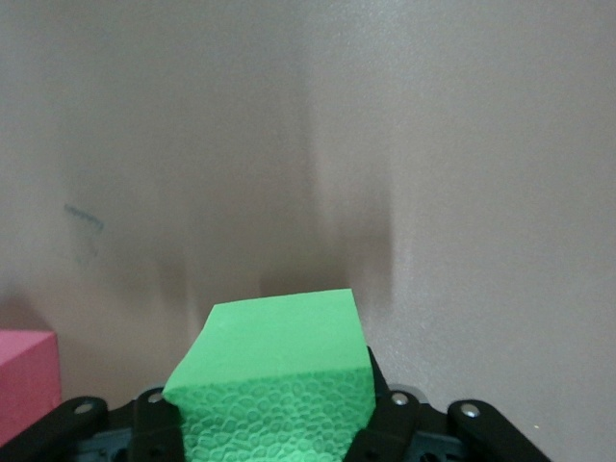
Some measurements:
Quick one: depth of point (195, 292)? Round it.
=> I'd say 18 cm.
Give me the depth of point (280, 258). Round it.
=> Around 17 cm.
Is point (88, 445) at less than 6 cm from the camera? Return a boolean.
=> false
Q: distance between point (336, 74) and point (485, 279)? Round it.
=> Best guess: 11 cm.
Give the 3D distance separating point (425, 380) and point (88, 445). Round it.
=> Estimated: 14 cm.
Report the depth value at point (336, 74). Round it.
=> It's roughly 16 cm from the lens.
